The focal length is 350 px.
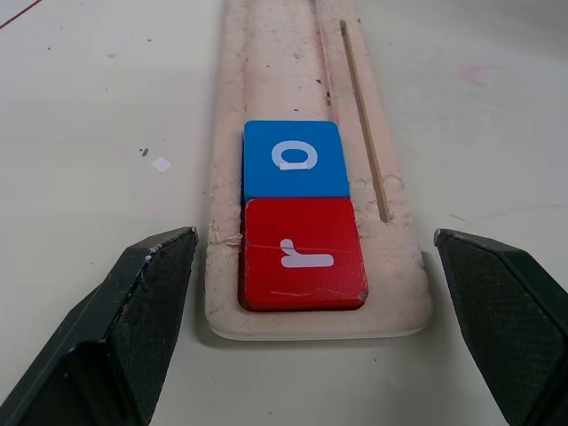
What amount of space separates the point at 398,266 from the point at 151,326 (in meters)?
0.065

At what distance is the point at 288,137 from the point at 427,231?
2.11 inches

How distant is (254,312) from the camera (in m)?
0.087

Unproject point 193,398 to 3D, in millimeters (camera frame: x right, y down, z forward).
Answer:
(-22, 45, 84)

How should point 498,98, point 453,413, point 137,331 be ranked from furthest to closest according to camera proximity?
point 498,98
point 453,413
point 137,331

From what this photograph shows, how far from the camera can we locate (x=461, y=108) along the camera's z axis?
0.141 metres

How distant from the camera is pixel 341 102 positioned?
13.2cm

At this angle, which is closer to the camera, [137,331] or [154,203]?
[137,331]

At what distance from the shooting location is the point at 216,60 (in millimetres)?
149

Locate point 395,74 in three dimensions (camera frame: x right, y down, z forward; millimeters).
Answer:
(48, -60, 149)

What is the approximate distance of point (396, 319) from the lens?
90 millimetres

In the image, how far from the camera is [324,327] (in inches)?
3.43

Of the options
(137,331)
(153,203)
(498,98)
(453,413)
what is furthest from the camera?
(498,98)

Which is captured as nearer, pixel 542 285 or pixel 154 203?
pixel 542 285

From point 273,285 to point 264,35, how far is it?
11.6 cm

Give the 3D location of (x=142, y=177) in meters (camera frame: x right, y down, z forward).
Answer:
(-0.047, -0.012, 0.116)

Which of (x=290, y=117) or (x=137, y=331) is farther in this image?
(x=290, y=117)

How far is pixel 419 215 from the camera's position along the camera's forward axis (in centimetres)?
11.4

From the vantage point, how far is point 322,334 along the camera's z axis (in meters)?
0.087

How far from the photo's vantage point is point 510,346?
6.9cm

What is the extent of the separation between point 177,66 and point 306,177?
8.5 cm

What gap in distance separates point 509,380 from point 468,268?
0.082 feet

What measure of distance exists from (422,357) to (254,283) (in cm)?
5.0
